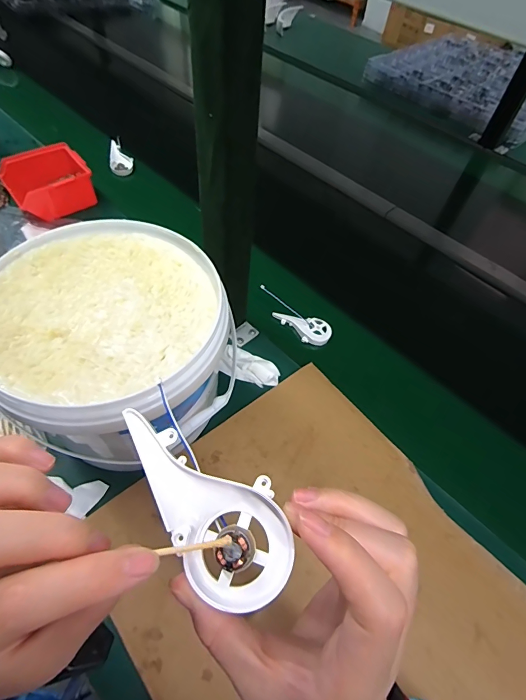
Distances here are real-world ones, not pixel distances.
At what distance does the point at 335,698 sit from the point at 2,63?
1.572 meters

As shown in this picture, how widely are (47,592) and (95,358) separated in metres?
0.242

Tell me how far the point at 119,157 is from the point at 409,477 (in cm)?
83.9

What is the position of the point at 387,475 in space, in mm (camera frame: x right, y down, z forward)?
(152, 152, 465)

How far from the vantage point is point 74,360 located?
0.340 m

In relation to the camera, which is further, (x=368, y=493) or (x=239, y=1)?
(x=368, y=493)

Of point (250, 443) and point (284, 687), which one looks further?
point (250, 443)

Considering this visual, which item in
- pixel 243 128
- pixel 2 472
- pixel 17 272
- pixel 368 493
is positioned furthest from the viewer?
pixel 368 493

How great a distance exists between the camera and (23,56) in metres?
1.288

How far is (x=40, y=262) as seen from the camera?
398mm

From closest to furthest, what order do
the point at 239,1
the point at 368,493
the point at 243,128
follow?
the point at 239,1
the point at 243,128
the point at 368,493

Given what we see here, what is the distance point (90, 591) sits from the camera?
0.128 metres

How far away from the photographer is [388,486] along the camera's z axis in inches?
17.95

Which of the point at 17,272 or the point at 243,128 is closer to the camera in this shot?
the point at 243,128

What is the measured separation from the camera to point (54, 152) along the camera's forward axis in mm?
728

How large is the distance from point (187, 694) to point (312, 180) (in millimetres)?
1002

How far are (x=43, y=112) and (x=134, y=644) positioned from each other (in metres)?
1.156

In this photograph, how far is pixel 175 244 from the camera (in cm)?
41.7

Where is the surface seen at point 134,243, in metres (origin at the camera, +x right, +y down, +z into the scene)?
(-0.142, -0.117, 0.421)

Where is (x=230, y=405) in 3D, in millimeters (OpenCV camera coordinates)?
(-43, 73, 502)

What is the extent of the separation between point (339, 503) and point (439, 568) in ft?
1.108

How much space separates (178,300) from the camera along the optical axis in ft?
1.300

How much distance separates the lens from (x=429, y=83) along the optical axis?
3.662 ft
